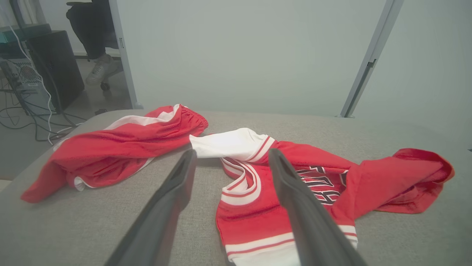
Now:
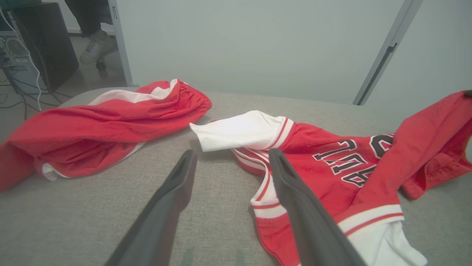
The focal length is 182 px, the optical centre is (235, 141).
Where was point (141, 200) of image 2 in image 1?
hidden
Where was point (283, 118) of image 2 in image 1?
[265, 136]
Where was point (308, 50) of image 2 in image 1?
[295, 69]
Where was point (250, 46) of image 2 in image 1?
[243, 68]
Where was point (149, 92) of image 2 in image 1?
[156, 116]
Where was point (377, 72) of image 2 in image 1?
[360, 85]
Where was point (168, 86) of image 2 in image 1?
[171, 110]
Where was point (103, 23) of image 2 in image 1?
[107, 47]
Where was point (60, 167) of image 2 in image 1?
[88, 179]
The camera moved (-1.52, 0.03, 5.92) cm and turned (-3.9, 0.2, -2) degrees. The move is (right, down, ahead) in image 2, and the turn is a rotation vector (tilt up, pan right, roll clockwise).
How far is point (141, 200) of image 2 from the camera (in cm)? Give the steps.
Match in image 1: hidden, so can't triangulate
Depth by eye ≈ 20.0 cm
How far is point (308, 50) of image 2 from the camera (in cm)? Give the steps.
Match in image 1: (295, 69)
Lens distortion: small
With the camera's turn undone = (295, 69) rotated by (3.9, -0.2, 2) degrees = (299, 57)
Shift in x = 299 - 308 = -9 px, too small to triangulate
Depth by eye ≈ 67.0 cm
